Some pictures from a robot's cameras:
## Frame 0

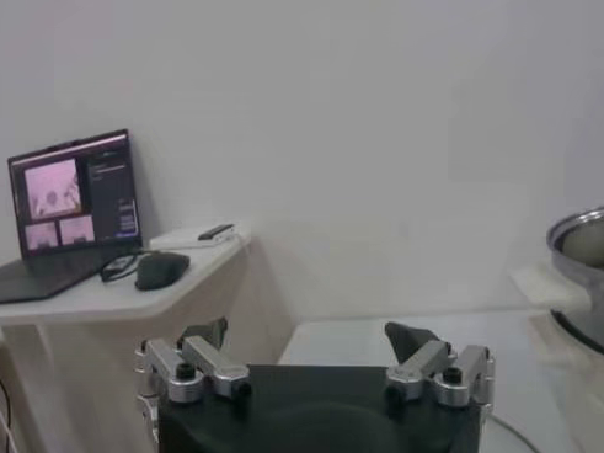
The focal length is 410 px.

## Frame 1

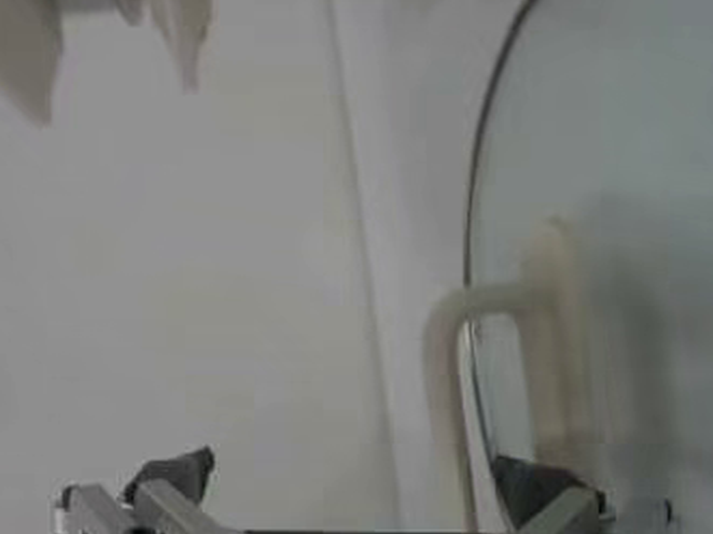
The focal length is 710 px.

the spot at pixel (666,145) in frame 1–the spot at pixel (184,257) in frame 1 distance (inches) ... 17
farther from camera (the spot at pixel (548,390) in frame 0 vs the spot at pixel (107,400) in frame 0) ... spot at pixel (107,400) in frame 0
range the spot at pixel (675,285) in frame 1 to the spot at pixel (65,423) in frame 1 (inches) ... 19
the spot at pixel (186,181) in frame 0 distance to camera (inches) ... 33
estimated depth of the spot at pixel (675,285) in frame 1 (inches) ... 8
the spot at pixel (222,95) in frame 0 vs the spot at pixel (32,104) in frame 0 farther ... spot at pixel (32,104) in frame 0
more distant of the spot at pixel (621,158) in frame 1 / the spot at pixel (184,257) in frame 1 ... spot at pixel (184,257) in frame 1
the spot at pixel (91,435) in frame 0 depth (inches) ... 43
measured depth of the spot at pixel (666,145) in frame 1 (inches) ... 8
